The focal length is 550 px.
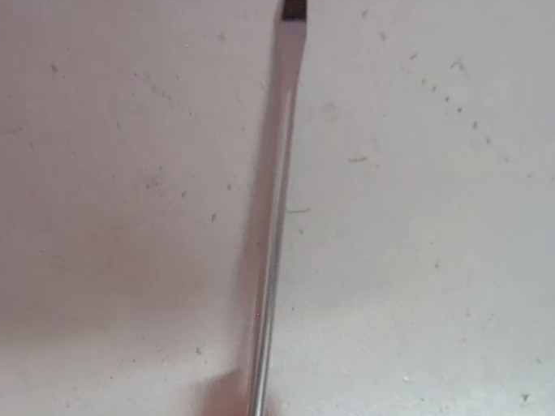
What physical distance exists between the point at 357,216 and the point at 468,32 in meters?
0.05

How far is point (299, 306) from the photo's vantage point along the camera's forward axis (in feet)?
0.46

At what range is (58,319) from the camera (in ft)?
0.43

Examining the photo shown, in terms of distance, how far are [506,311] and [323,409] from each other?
0.05m

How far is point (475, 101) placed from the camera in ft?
0.46

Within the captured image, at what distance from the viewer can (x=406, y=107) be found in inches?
5.47

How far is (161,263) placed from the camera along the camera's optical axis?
134 millimetres

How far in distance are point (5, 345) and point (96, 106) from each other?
61 mm

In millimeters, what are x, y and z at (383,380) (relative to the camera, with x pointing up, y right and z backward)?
(-44, 28, -143)

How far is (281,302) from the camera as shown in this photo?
0.454 feet

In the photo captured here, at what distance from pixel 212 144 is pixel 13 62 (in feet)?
0.16

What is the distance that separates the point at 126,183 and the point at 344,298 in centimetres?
6.1

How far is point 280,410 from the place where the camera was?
0.14 meters

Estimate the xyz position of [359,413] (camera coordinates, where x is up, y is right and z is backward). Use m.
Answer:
(-0.052, 0.022, -0.142)

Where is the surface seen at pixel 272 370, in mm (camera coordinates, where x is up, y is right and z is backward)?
(-41, -2, -139)

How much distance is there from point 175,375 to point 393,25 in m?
0.10

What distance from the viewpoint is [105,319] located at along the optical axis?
13.4 cm

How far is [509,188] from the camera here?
0.467 feet
